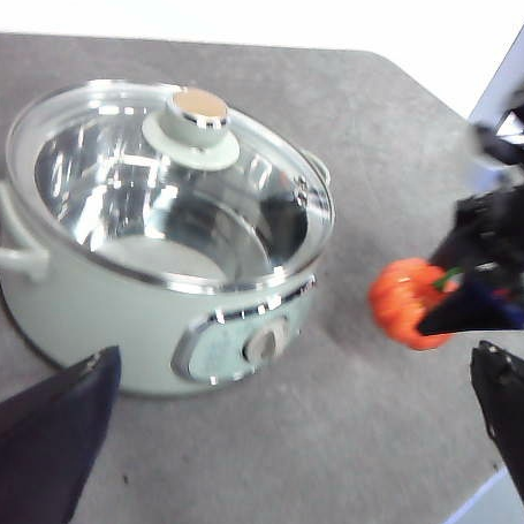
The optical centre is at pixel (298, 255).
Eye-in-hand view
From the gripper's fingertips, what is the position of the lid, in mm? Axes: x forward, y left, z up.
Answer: (356, 37, 65)
